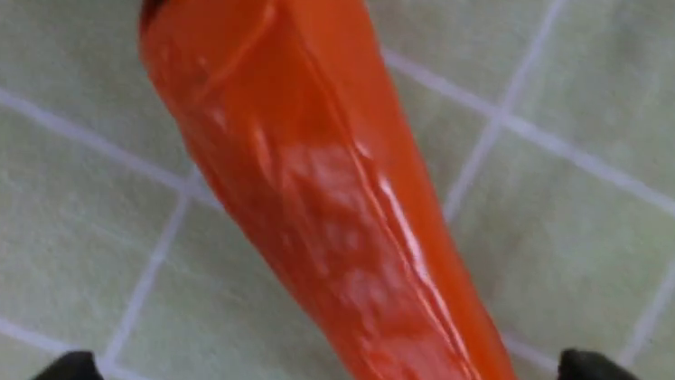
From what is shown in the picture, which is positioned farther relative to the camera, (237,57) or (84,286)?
(84,286)

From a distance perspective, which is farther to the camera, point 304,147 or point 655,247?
point 655,247

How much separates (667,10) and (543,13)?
0.077 ft

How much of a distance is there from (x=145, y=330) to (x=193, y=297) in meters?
0.012

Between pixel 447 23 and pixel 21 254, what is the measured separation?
91mm

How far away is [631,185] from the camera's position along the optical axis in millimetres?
162

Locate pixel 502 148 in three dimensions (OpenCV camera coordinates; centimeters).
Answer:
(3.2, -0.8, 15.8)

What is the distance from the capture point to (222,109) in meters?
0.124

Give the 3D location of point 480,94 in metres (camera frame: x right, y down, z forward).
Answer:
(0.027, -0.018, 0.155)

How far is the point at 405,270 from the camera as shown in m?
0.132

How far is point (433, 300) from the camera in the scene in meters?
0.135

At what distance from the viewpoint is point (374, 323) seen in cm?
13.7

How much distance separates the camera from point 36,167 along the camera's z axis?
151 mm

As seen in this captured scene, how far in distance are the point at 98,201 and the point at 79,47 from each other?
29 mm

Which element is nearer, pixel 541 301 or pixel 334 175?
pixel 334 175

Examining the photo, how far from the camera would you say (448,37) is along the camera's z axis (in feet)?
0.501

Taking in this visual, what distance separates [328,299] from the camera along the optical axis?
5.37 inches

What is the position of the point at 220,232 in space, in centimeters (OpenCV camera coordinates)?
(-2.3, 0.8, 15.7)

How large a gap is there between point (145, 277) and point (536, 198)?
78mm

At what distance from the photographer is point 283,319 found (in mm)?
162

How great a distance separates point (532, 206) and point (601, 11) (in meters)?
0.039
